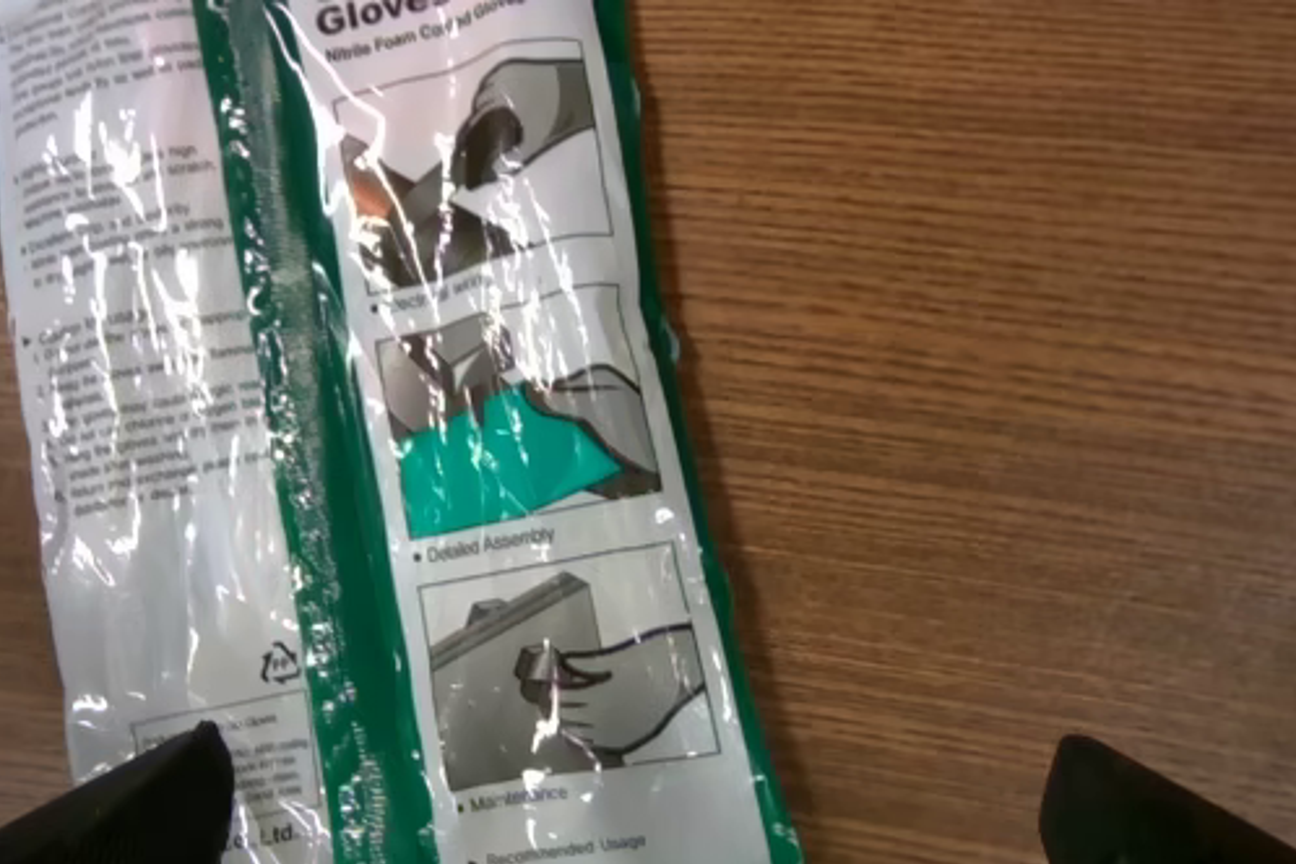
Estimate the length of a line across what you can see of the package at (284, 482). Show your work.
Real size ≈ 13.0 cm
Opposite edges: (39, 516), (684, 427)
Size in pixels = √((684 − 39)² + (516 − 427)²) = 651 px
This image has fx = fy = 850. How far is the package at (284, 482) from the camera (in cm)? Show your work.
Distance = focal length × real size ÷ size in pixels = 850 × 13.0 ÷ 651 = 17.0 cm
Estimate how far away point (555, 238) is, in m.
0.152
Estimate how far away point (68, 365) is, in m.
0.167
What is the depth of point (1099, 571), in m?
0.156
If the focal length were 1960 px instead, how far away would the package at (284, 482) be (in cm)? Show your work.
Distance = focal length × real size ÷ size in pixels = 1960 × 13.0 ÷ 651 = 39.1 cm
